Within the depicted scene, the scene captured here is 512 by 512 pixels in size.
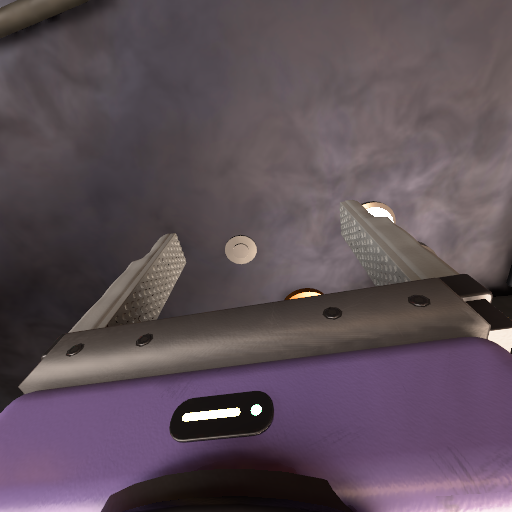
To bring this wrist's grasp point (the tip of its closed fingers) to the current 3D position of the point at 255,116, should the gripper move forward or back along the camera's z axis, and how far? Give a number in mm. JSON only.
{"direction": "forward", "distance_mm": 110}

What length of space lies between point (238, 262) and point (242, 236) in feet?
0.13

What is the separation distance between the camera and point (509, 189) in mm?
348

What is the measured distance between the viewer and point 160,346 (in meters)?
0.07

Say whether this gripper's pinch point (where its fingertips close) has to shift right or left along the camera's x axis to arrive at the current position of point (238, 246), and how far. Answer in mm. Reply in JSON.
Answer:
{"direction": "left", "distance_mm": 25}

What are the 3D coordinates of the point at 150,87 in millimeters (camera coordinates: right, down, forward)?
(-109, -174, 278)

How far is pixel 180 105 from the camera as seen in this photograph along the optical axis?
287mm

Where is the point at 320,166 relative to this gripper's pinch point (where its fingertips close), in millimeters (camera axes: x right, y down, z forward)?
(76, -92, 139)

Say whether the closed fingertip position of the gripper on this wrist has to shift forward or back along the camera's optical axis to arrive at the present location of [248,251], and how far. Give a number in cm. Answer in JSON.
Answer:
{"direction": "forward", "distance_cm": 18.4}

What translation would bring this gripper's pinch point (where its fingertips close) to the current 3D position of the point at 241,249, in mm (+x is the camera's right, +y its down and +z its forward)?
(-21, 6, 182)

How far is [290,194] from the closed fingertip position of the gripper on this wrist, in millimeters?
171

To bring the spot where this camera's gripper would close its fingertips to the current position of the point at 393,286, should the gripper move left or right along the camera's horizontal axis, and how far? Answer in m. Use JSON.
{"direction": "right", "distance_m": 0.035}

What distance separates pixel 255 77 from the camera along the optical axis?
10.94 inches

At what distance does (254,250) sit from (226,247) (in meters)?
0.04

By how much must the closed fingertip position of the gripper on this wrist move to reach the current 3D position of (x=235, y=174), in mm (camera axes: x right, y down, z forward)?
(-26, -83, 139)

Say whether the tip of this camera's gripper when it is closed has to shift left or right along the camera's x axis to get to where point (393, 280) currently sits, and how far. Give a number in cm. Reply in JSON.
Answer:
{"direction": "right", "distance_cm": 5.1}

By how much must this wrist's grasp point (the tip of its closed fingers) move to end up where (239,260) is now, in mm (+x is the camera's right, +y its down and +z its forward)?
(-25, 21, 194)

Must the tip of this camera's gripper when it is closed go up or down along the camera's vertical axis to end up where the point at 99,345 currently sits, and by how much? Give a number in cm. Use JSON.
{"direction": "down", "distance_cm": 4.0}

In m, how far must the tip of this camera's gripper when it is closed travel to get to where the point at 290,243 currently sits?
0.19

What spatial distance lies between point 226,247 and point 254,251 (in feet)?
0.13
